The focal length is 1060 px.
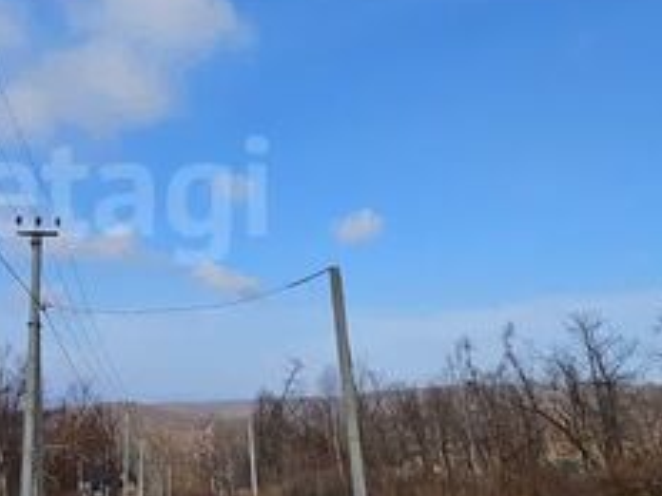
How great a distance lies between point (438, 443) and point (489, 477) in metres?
30.5

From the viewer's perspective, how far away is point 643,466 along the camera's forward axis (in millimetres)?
38298

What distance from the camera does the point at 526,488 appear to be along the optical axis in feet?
127

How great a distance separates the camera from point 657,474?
37.4m

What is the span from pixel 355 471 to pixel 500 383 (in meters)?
49.9

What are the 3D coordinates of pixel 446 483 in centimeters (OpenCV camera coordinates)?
(403, 877, 4150)

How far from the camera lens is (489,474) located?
138ft

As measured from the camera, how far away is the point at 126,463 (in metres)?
78.0

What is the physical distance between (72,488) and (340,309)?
40.8 m

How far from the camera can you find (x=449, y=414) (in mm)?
70029

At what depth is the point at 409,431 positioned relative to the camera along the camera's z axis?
73423mm

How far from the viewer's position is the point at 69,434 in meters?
67.4

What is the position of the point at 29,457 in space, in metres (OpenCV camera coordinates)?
(-7.73, 5.43, 26.46)

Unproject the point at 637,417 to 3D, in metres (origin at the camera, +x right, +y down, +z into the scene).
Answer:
(18.49, 10.55, 71.70)

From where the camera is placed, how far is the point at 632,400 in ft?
232
